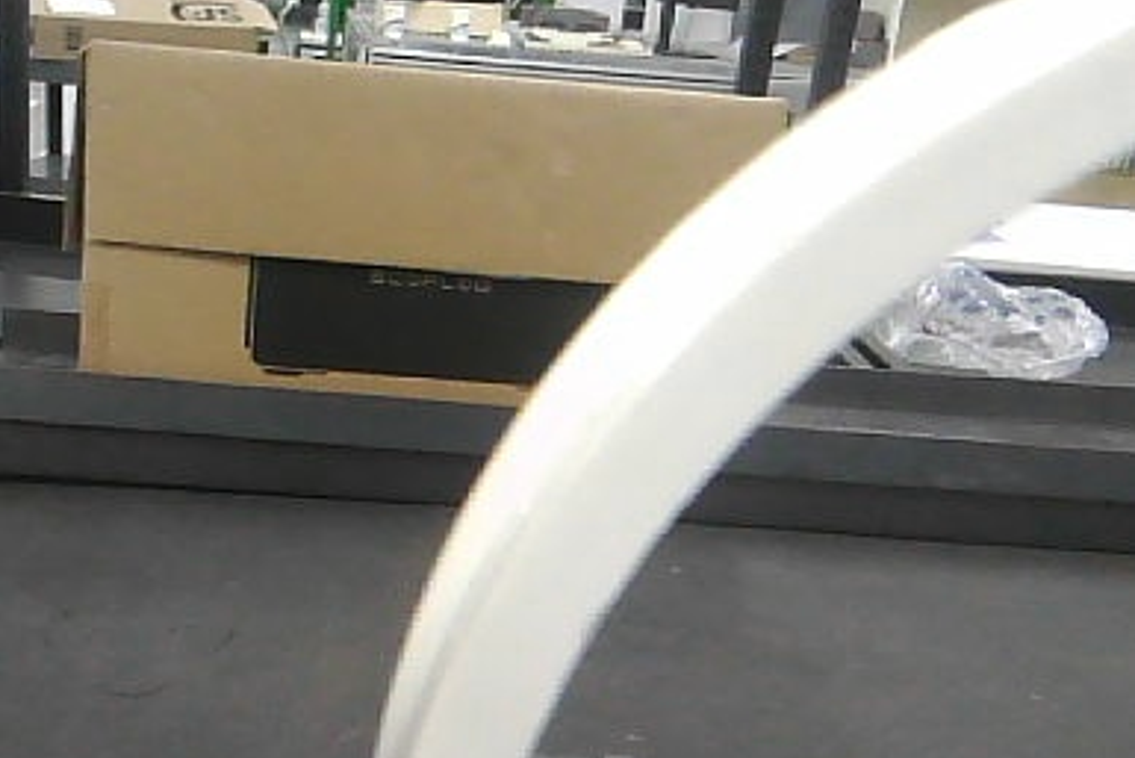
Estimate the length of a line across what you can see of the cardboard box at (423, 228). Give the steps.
Physical size ≈ 20.8 cm
Endpoints: (410, 392), (437, 75)
Size in the image = sqrt((437 - 410)^2 + (392 - 75)^2) = 318 px
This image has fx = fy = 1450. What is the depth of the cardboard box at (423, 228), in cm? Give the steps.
Depth = focal length * physical size / size in the image = 1450 * 20.8 / 318 = 94.8 cm
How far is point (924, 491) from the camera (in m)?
1.001
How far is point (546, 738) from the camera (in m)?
0.737
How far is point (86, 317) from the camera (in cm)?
95.8
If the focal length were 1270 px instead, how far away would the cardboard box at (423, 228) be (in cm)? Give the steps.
Depth = focal length * physical size / size in the image = 1270 * 20.8 / 318 = 83.1 cm
